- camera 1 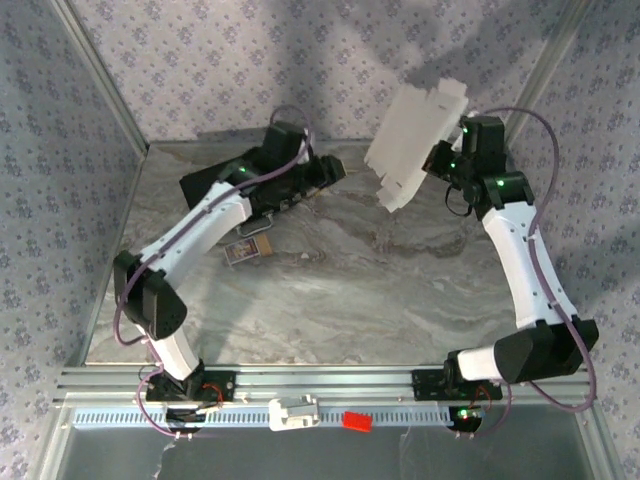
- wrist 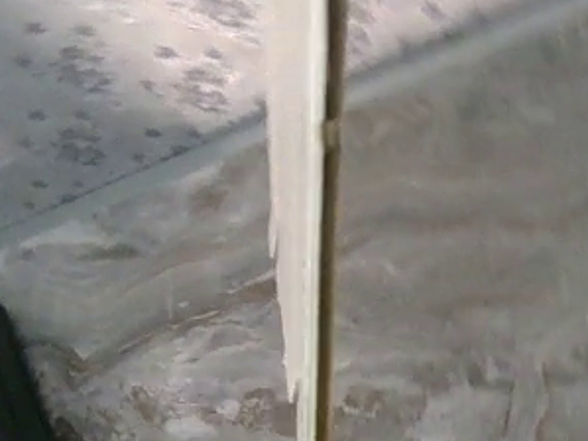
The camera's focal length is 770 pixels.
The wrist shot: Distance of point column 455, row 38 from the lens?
roughly 537mm
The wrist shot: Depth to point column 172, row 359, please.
roughly 521mm
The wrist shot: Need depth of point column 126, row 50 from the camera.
roughly 531mm
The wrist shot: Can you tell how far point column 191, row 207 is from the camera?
roughly 574mm
